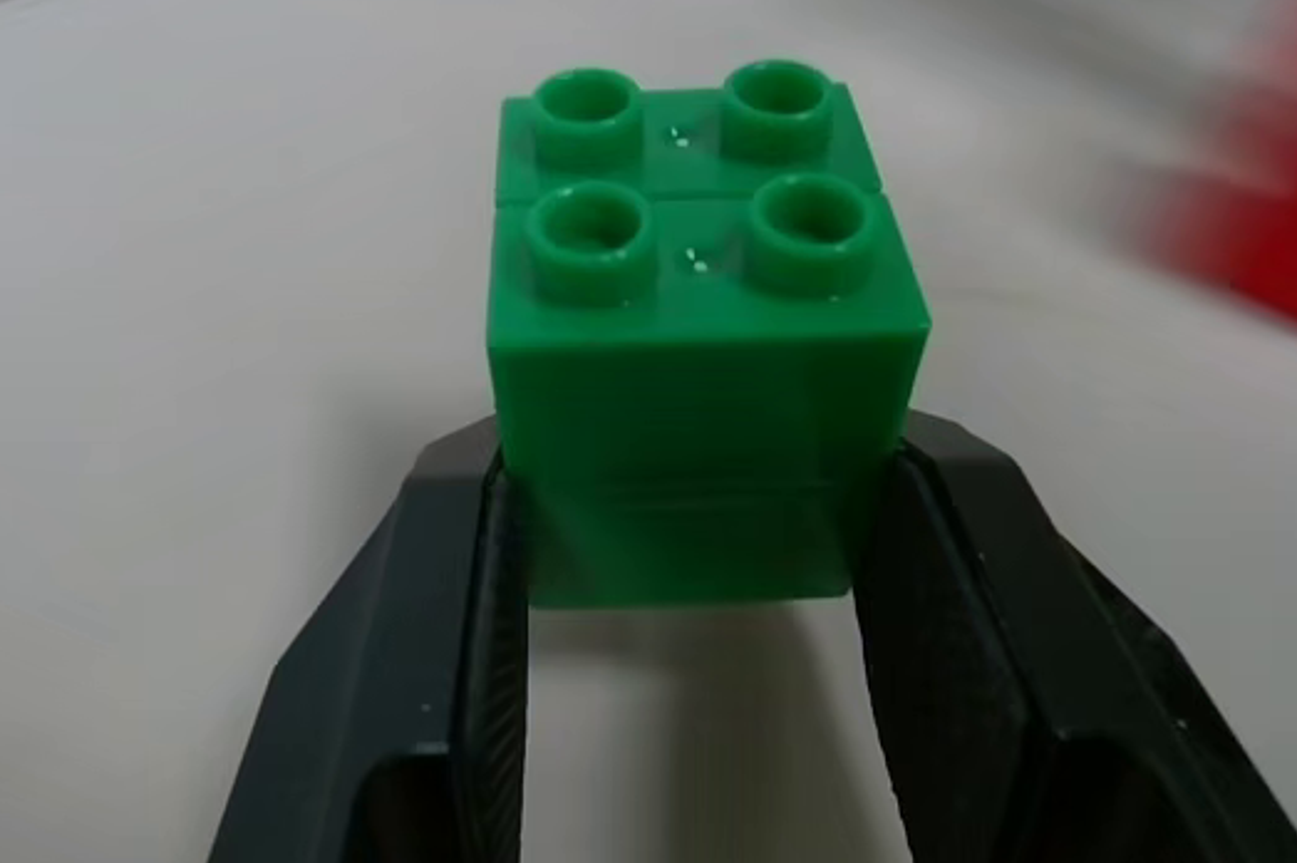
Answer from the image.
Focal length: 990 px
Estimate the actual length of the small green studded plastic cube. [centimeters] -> 5.0 cm
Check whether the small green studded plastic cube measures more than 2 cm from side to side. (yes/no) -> yes
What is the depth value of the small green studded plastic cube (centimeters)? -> 7.4 cm
